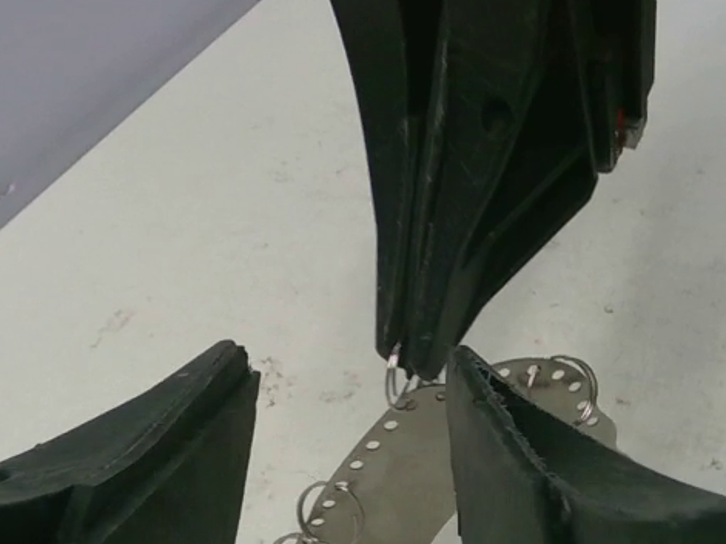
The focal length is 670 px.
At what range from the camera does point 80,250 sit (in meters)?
0.555

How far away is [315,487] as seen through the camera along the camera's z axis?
1.141ft

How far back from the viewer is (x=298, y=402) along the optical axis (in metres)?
0.391

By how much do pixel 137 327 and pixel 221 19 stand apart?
1.679 feet

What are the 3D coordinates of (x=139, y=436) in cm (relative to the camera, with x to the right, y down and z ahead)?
(-3.0, 2.2, 8.9)

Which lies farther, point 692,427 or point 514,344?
point 514,344

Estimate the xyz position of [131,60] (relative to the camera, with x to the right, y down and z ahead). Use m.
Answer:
(-0.261, -0.237, 0.753)

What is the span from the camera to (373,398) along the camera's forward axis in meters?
0.381

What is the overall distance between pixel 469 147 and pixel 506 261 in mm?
49

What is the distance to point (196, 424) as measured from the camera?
109mm

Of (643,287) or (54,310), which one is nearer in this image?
(643,287)

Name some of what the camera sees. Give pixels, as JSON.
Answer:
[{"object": "keyring", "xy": [353, 493]}]

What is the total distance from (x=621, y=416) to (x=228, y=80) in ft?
1.771

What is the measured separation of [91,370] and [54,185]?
267 mm

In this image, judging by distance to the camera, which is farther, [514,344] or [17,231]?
[17,231]

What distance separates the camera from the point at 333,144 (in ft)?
1.891

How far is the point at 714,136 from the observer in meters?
0.468

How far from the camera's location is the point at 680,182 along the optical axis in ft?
1.455
